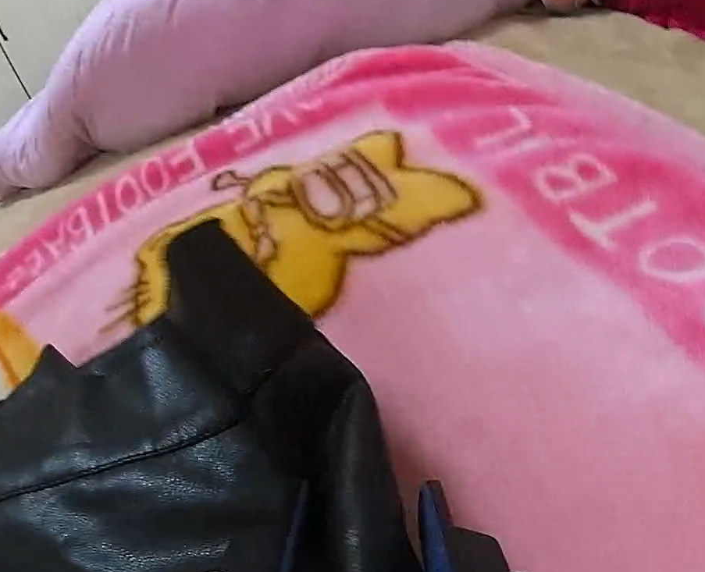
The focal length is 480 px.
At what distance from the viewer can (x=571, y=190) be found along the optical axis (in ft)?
0.740

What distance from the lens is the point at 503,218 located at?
0.728ft

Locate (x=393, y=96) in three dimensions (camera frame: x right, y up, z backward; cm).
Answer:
(3.3, 16.4, -38.9)

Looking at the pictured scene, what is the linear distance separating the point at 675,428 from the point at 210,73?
1.991 feet

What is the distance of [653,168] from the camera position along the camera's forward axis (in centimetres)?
22.2

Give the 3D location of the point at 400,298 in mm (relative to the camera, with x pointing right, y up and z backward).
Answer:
(20, -5, -202)

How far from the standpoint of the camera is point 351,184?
0.948 feet

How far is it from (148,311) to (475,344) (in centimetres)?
19.0

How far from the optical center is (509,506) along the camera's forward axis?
0.400 ft

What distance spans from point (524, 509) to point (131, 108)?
0.682 m

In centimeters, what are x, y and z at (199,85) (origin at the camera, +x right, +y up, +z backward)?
(-19.6, 26.9, -56.7)

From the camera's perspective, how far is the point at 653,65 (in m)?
0.404

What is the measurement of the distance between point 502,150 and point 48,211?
2.188 ft

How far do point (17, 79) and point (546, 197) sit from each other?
103.41 inches

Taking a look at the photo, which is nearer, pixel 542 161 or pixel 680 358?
pixel 680 358

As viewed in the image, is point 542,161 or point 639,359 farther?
point 542,161

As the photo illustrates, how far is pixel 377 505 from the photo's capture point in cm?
10.4

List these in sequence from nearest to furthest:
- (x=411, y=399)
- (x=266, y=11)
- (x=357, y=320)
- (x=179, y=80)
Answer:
(x=411, y=399), (x=357, y=320), (x=266, y=11), (x=179, y=80)

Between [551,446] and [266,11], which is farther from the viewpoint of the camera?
[266,11]

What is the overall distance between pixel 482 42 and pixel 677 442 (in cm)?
60.0

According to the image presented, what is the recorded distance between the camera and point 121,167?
628mm

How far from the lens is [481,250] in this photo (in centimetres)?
20.9

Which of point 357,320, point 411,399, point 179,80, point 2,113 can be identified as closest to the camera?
point 411,399
